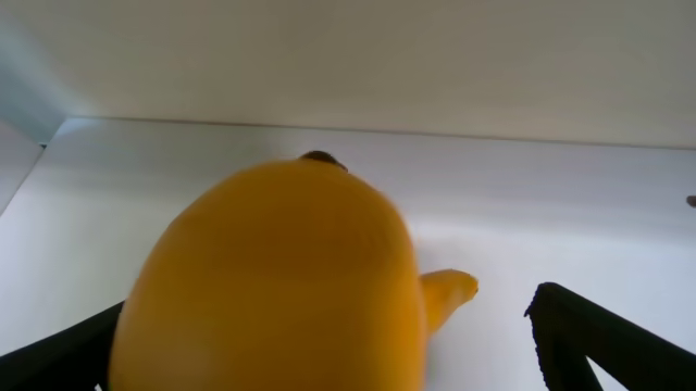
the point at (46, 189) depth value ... 225 millimeters
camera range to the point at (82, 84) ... 227 millimeters
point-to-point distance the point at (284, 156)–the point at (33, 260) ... 156 millimeters
